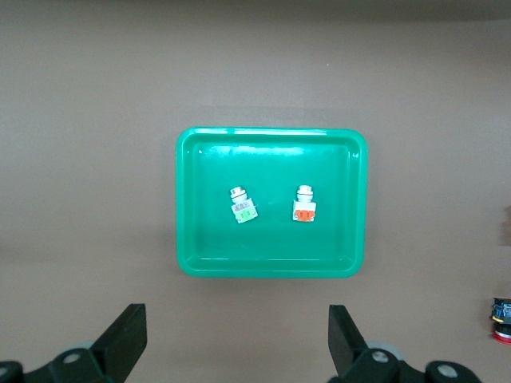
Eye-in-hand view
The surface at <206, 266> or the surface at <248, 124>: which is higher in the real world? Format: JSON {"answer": "surface at <206, 266>"}
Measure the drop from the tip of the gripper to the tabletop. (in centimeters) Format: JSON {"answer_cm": 40.3}
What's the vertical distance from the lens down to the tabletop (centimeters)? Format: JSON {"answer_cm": 56.2}
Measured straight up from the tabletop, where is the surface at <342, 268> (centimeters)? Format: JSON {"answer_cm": 2.8}
